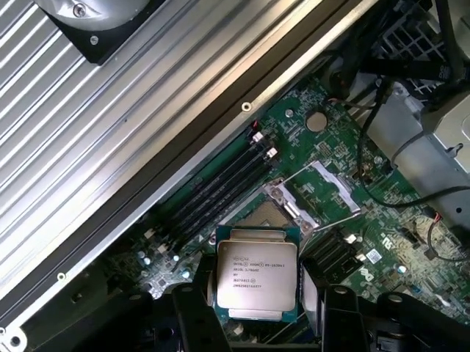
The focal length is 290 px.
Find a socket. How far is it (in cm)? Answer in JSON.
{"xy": [261, 214], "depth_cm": 30.1}
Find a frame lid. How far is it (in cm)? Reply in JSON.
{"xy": [318, 191], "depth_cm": 29.9}
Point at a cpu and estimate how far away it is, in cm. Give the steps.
Pixel: (256, 277)
Edges: (256, 319), (258, 227)
Span in pixels = √((258 − 256)² + (319 − 227)²) = 92 px
Physical span ≈ 4.3 cm
Depth = focal length × physical span ÷ span in pixels = 290 × 4.3 ÷ 92 = 13.6 cm
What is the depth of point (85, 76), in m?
0.331
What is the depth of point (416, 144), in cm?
30.3
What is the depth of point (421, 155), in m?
0.304
